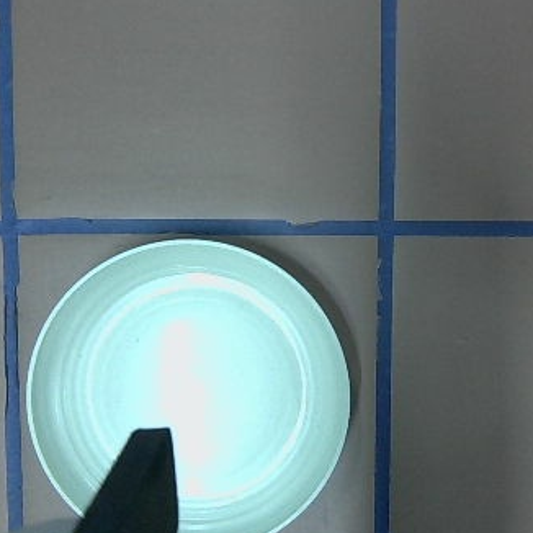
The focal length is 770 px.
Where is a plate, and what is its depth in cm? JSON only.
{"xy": [188, 334], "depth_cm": 48.3}
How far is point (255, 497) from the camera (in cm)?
48.9
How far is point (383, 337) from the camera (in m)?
0.493
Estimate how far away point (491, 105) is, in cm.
48.4
